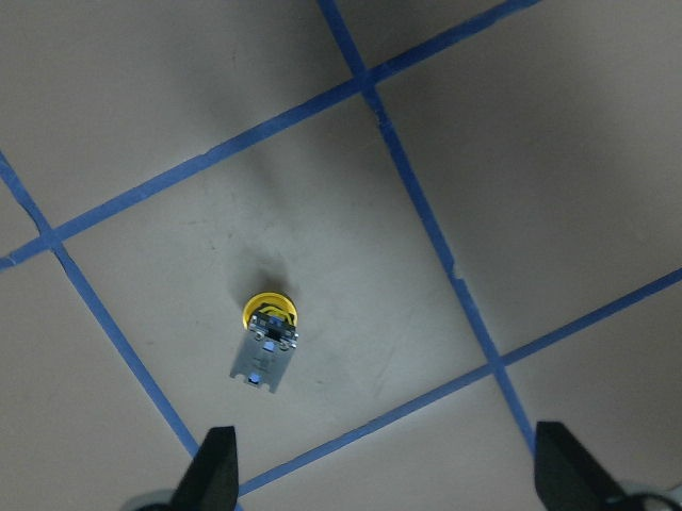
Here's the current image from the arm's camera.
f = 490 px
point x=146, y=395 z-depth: 37.1 cm
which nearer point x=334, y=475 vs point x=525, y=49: point x=525, y=49
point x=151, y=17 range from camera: 31.1 cm
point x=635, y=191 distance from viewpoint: 36.7 cm
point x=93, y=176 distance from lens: 33.0 cm
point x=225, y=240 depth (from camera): 34.8 cm
